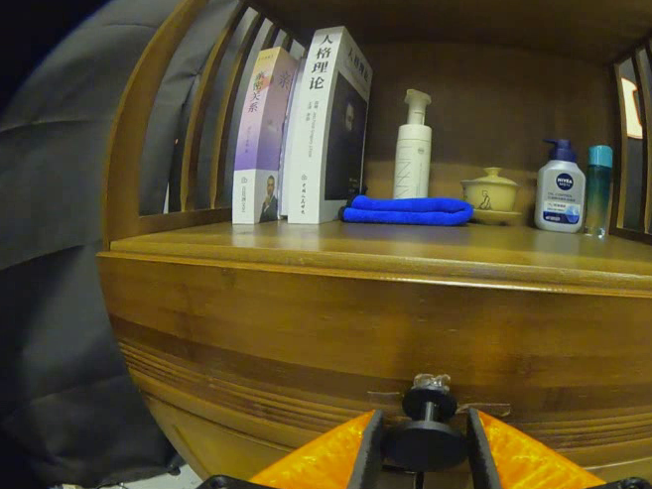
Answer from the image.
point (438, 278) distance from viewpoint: 13 cm
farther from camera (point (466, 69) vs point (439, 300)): Point (466, 69)
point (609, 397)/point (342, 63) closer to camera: Point (609, 397)
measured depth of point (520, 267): 12 cm
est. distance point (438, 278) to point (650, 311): 11 cm
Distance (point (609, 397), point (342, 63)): 41 cm
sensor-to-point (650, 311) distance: 9 cm
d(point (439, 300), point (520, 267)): 4 cm
